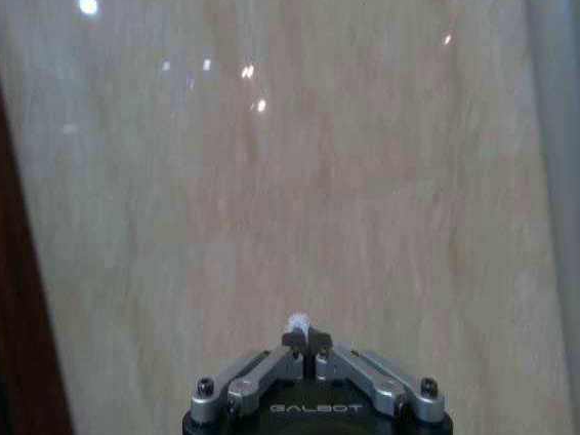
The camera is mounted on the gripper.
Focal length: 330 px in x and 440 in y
Q1. What's the camera depth reading for pixel (x=504, y=248) in inches?
A1. 12.7

Q2. Estimate how far pixel (x=404, y=357) lies from pixel (x=386, y=126) in the physical scene. Give it in inches.
A2. 6.9

Q3. What depth does the camera see pixel (x=252, y=343) at in inches?
A3. 13.4

Q4. Where along the depth axis is pixel (x=466, y=1), counting from the camera in inches?
A4. 12.4

Q5. Looking at this photo, what's the depth of pixel (x=386, y=126) in inches?
A5. 12.8

